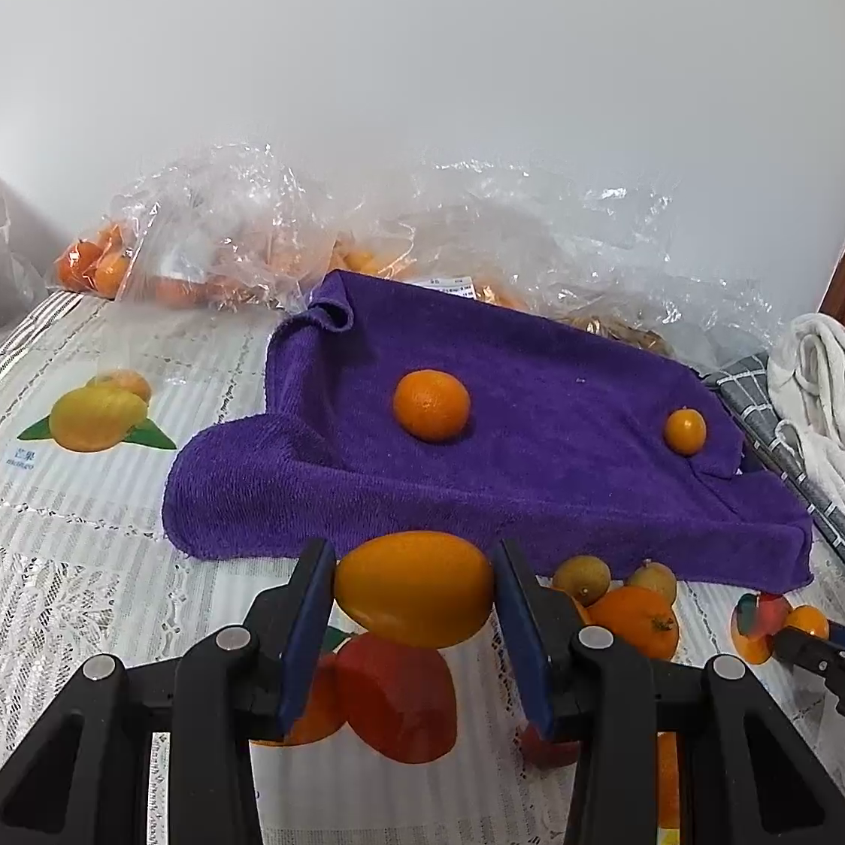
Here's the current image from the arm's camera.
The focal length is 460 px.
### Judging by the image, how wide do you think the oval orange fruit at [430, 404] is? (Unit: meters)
0.040 meters

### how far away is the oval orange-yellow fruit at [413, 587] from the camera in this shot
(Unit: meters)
0.105 meters

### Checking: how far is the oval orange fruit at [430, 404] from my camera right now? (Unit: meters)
0.231 meters

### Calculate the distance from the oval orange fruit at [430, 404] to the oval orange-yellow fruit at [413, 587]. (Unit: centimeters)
13.6 centimeters

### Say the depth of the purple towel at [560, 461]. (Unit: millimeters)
261 millimeters

